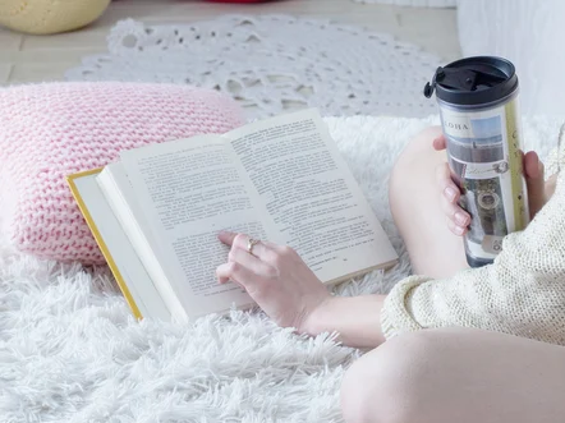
Is the book page located at column 194, row 215 in front of the black mug lid, as seen from the camera? True or false?
false
Work out how far the surface at column 164, row 403 is from the surface at column 183, row 111. Answer in a sentence.
They're about 0.46 m apart.
Judge whether the travel mug lies more than 3.3 m away from the camera. True or false?
false
From the camera's point of view, is the sweater cuff or the surface at column 240, row 168 farther away? Answer in a sentence.
The surface at column 240, row 168 is more distant.
How far into the scene is the open book, counting from the camera? Tell me briefly.
Approximately 1.60 m.
What is the distance between the camera and the surface at column 164, row 403? Tell me briefly.
Somewhere near 1.39 m.
From where this photo was taken, how far away is the surface at column 183, row 111? Tell me briefly.
Depth: 1.73 m.
